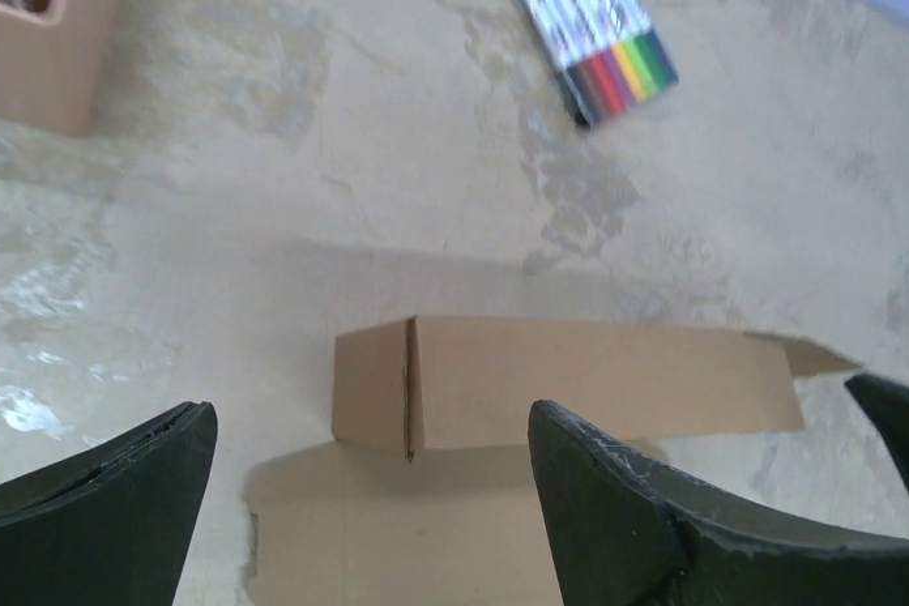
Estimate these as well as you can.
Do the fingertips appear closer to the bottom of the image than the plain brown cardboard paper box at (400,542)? no
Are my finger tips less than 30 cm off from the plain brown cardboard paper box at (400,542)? yes
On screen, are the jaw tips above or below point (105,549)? above
